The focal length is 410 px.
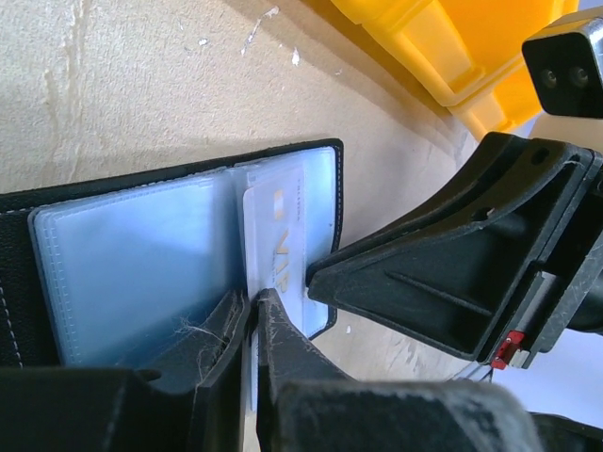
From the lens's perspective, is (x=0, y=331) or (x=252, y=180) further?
(x=252, y=180)

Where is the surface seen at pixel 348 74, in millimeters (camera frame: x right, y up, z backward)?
(24, 79, -215)

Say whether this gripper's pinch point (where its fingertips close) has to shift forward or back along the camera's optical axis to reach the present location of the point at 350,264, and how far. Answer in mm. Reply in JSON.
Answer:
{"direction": "forward", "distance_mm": 35}

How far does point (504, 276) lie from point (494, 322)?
0.02m

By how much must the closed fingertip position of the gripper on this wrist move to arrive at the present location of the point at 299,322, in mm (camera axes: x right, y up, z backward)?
(16, -19, -42)

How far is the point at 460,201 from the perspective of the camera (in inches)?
7.69

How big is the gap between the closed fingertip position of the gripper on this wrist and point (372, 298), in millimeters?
63

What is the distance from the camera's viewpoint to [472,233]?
0.18 metres

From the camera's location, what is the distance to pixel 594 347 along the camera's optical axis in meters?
0.63

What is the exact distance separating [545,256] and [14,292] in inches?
7.35

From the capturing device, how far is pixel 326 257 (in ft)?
0.65

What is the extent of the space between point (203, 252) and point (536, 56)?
0.599ft

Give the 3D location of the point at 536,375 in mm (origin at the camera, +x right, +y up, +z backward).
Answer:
(383, -244, -679)

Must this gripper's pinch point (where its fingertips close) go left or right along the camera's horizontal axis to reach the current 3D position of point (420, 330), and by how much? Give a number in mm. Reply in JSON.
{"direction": "right", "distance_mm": 71}

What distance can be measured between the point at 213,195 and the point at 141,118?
0.110ft

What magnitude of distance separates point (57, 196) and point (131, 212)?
19 mm

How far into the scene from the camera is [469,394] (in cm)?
3.2

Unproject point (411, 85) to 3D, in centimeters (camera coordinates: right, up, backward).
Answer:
(7.5, 9.7, -28.5)

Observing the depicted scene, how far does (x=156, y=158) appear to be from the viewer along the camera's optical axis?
0.13 meters

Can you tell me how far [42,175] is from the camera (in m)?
0.10

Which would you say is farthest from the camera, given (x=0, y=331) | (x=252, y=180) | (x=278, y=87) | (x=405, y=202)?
(x=405, y=202)

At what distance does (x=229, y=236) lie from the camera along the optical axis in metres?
0.15

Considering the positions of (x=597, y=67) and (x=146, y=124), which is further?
(x=597, y=67)

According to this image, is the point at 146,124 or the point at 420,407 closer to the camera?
the point at 420,407

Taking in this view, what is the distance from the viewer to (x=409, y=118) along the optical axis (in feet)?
0.95

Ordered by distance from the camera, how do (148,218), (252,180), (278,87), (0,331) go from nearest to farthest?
(0,331), (148,218), (252,180), (278,87)

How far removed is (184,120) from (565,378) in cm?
74.1
